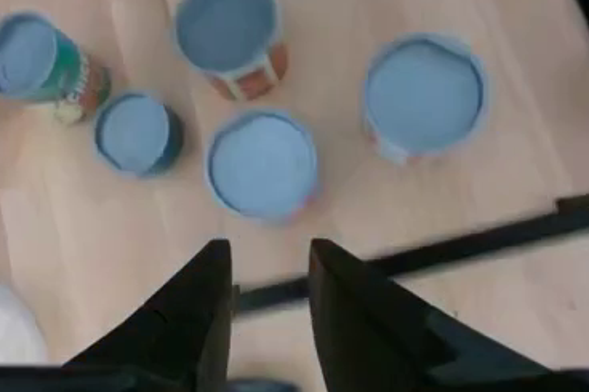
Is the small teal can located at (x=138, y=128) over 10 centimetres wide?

no

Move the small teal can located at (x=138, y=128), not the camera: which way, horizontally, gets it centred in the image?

right

